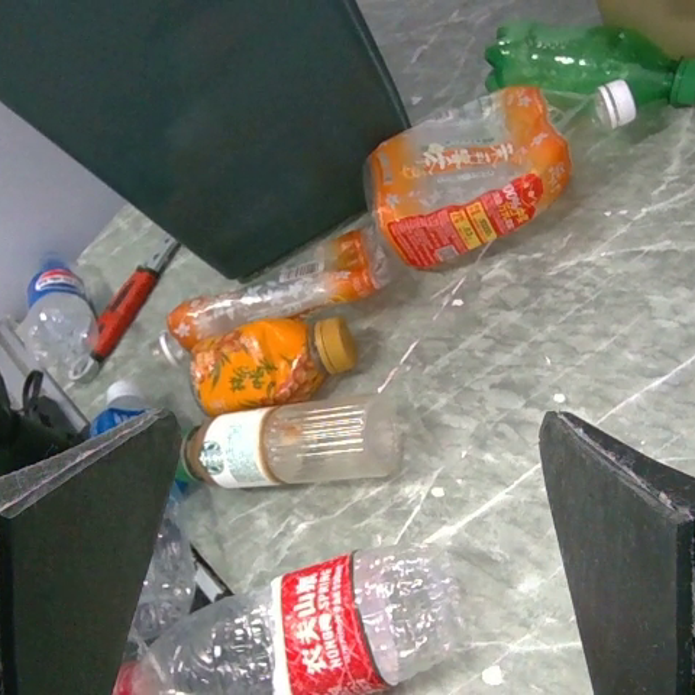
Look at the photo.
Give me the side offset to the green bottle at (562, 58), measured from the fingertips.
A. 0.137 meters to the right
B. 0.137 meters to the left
A. 0.137 meters to the right
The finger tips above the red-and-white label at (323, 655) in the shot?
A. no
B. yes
B. yes
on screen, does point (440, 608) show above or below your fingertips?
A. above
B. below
B. below
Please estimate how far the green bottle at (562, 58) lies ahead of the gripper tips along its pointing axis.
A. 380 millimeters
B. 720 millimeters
A. 380 millimeters
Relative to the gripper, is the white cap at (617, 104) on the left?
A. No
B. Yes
A. No
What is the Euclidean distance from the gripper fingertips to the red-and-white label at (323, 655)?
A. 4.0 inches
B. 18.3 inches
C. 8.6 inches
C. 8.6 inches
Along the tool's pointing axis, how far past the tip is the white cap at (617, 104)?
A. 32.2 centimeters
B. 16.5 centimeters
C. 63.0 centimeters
A. 32.2 centimeters
